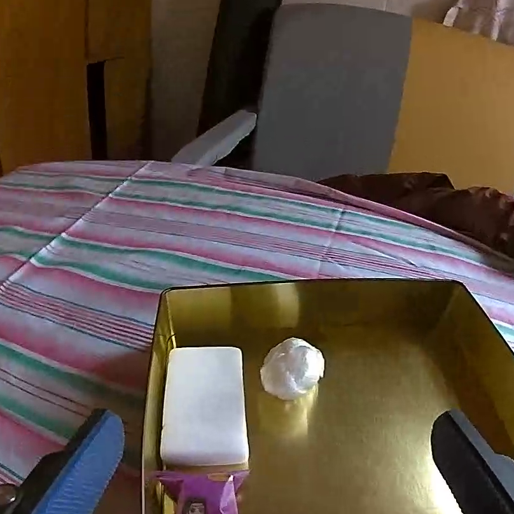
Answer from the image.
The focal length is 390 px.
- From the camera's view, which side of the white block near (205, 404) faces away from the white ball, left or right, so a sideways reach there won't hit the white ball?
- Left
- If the robot was trying to centre the gold tray near (488, 324), did its aim overshoot to the left?
- Yes
- After turning the image 90 degrees clockwise, is the white block near (205, 404) below or above the white ball?
- Above
